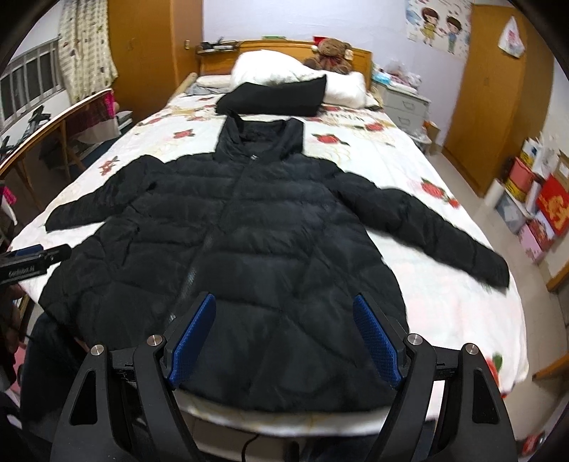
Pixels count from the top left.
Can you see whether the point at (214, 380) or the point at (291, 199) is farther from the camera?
point at (291, 199)
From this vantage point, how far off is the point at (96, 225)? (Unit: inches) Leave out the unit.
15
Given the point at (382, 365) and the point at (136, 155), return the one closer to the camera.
point at (382, 365)
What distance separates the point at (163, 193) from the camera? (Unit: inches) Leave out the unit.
15
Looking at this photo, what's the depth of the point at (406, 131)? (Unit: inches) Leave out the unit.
50
